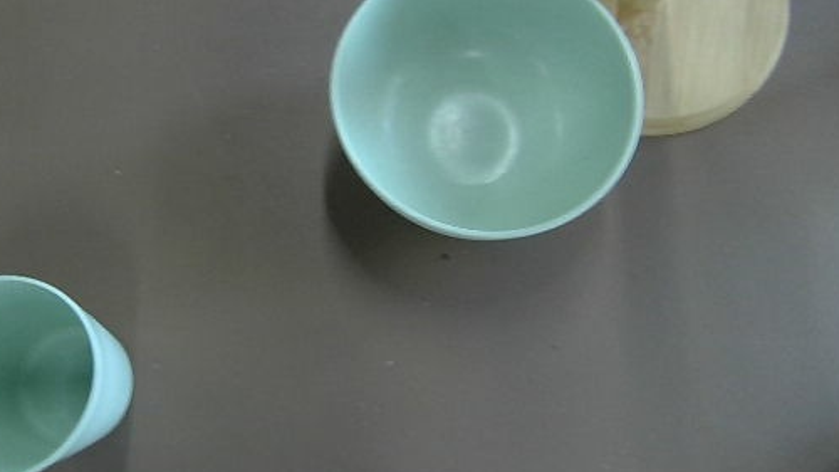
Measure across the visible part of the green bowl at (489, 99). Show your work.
Physical size ≈ 13.5 cm
Edge pixels: (331, 96), (641, 96)
Apparent size = 641 - 331 = 310 px
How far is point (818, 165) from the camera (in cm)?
38.4
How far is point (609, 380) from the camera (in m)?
0.36
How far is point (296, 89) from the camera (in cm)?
40.5
